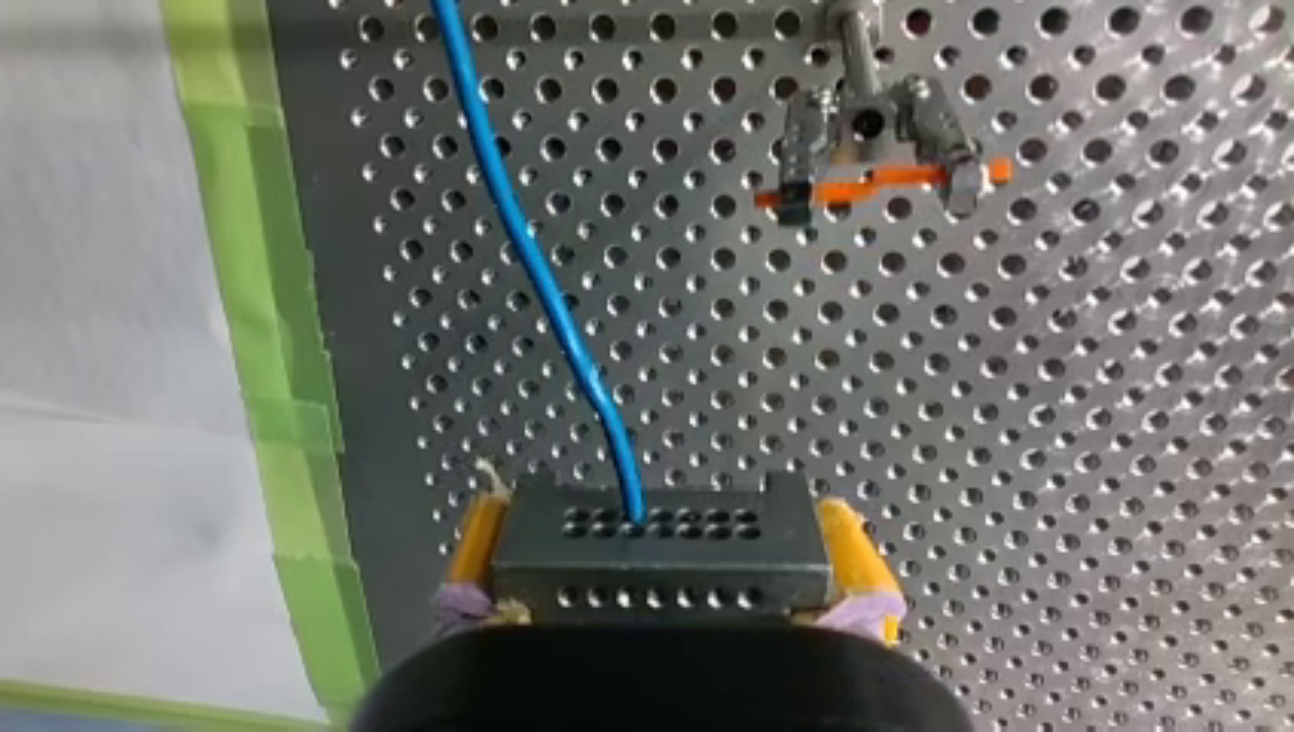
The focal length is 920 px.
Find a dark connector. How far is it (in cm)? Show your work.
Pixel: (657, 574)
Edges: (489, 547), (822, 547)
Span in the image = 822 - 489 = 333 px
Actual span ≈ 4.1 cm
Distance from the camera = focal length × actual span / span in the image = 920 × 4.1 / 333 = 11.3 cm
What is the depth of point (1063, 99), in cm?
29.1
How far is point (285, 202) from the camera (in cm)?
35.4
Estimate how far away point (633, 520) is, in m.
0.117
